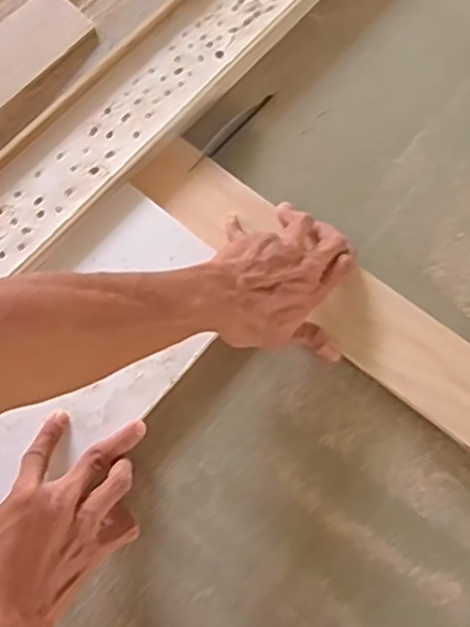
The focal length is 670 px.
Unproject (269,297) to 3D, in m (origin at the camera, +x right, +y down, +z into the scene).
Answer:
(0.026, -0.015, 0.543)

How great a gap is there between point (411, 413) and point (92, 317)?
321 millimetres

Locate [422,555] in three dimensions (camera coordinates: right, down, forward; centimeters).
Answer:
(14.3, 18.7, 56.2)

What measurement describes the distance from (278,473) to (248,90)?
383mm

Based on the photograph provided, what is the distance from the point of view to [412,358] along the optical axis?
1.964 ft

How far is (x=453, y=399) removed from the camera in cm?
59.0

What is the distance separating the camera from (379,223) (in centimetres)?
65.0

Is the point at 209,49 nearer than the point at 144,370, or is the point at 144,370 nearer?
the point at 144,370

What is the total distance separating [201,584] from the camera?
543mm

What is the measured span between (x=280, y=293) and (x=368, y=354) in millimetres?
106

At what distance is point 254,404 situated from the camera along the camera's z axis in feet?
1.925

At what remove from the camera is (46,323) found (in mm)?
362

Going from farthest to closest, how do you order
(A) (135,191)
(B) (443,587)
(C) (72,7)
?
(C) (72,7), (A) (135,191), (B) (443,587)

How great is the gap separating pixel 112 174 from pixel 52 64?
0.537ft

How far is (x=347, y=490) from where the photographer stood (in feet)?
1.878

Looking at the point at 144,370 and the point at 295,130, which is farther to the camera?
the point at 295,130

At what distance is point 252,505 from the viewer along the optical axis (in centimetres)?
56.5

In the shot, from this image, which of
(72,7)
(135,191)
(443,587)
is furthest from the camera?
(72,7)

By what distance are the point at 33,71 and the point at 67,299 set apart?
406mm

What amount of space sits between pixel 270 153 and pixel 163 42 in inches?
6.59

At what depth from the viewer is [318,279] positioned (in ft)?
1.873

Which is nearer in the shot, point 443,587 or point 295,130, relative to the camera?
point 443,587

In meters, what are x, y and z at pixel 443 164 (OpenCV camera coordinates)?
(0.201, -0.148, 0.673)
